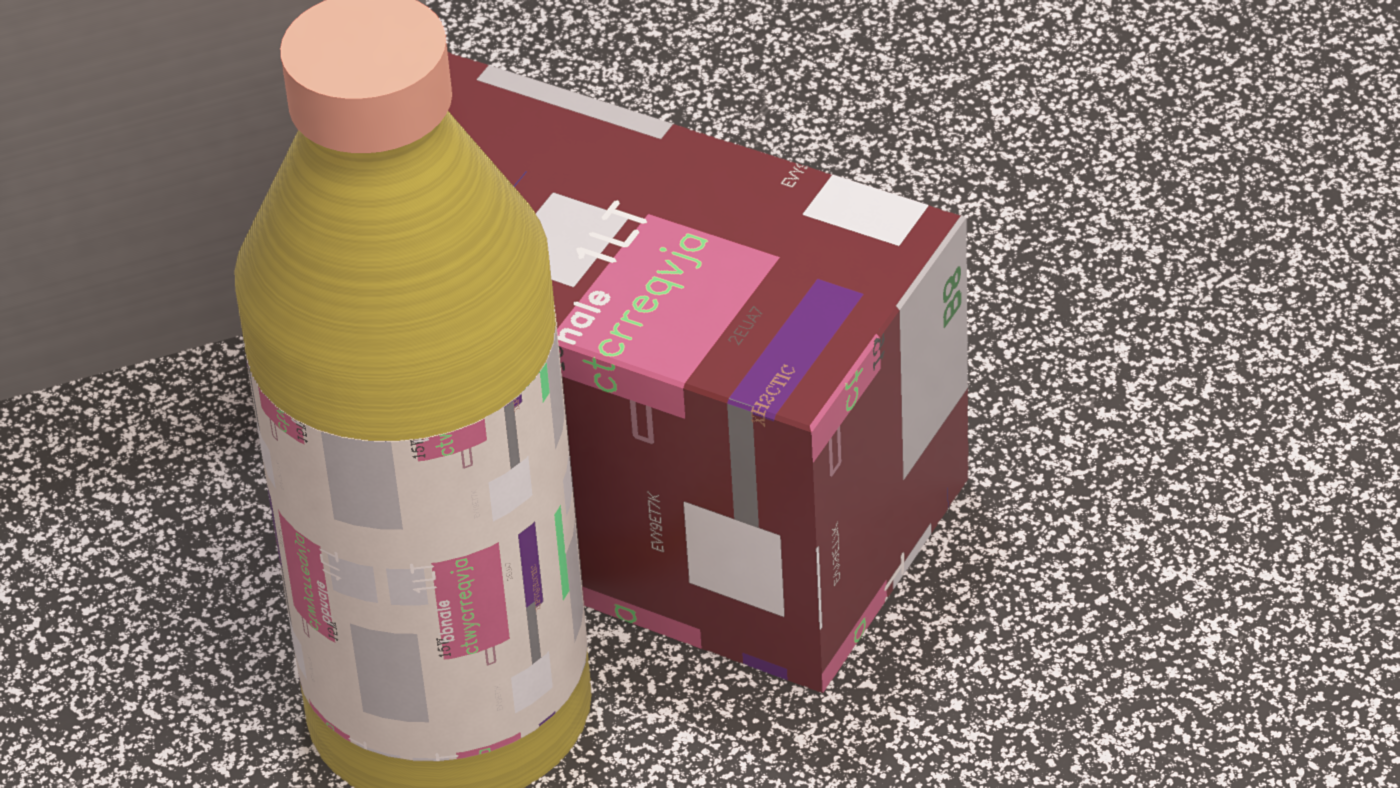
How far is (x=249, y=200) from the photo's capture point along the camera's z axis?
99.2cm

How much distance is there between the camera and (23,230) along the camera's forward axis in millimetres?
976

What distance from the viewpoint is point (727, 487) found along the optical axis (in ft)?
2.958

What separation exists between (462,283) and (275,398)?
0.047 meters

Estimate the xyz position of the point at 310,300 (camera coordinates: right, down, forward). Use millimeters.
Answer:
(-72, -17, 827)

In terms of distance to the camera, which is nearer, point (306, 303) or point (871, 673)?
point (306, 303)

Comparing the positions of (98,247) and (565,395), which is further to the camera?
(98,247)

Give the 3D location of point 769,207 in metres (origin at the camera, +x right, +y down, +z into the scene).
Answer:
(0.014, -0.038, 0.924)

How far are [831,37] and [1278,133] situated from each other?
0.367 feet

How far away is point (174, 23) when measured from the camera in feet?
3.125

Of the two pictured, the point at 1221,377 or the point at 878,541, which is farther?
the point at 1221,377

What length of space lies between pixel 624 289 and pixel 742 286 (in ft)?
0.079

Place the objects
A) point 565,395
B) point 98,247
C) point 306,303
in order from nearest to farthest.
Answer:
point 306,303 → point 565,395 → point 98,247

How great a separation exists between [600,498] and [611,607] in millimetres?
33

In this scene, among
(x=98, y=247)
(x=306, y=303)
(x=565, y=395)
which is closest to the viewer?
(x=306, y=303)

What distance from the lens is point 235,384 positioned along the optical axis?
1.007 meters

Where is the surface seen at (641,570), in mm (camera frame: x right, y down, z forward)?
(-12, 37, 934)

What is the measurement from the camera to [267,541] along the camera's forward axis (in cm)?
97.1

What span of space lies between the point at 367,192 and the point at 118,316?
0.652 feet

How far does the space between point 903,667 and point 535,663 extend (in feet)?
0.279

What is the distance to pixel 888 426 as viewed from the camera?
0.916 m

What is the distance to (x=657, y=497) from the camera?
0.915 metres

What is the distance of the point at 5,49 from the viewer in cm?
94.2
